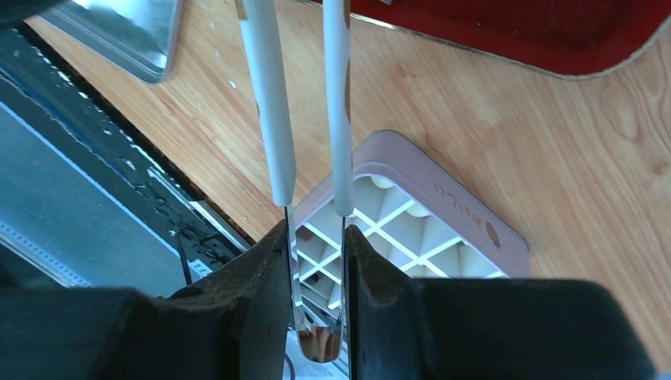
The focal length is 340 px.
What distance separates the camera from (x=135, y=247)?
1.702 feet

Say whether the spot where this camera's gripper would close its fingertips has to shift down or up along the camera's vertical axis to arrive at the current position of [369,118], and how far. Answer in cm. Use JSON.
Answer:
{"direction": "up", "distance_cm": 7.3}

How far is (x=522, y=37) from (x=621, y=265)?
0.218 m

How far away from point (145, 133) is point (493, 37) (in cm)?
33.2

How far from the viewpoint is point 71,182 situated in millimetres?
456

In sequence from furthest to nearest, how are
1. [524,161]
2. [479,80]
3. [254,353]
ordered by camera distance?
[524,161] → [479,80] → [254,353]

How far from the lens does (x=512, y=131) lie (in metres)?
0.239

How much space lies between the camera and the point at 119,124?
363 millimetres

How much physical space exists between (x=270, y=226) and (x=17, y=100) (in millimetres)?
317

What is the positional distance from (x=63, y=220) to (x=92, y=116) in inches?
10.65

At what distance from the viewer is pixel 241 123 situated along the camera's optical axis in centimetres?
30.8

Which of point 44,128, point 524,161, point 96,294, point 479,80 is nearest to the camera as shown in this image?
point 96,294

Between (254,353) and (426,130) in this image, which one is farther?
(426,130)

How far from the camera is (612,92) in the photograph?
0.206m

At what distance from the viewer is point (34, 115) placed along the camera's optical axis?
0.388 m

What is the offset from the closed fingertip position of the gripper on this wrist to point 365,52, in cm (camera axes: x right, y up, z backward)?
(2.9, 11.2, -8.6)

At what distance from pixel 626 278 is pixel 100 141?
1.781ft

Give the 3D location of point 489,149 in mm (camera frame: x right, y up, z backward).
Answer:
(118, 29, -253)

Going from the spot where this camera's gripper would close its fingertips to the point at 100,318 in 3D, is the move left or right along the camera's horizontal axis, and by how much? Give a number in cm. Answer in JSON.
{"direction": "left", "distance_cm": 1.6}

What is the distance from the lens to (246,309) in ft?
0.227

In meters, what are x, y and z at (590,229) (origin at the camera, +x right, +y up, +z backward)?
(0.207, -0.034, -0.270)

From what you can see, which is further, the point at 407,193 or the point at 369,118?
the point at 369,118

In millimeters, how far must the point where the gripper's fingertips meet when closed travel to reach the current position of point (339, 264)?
190

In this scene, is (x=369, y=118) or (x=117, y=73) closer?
(x=369, y=118)

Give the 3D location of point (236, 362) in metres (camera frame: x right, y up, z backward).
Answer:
(-0.018, -0.032, -0.063)

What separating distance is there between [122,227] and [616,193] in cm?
57.4

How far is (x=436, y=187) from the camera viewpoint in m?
0.255
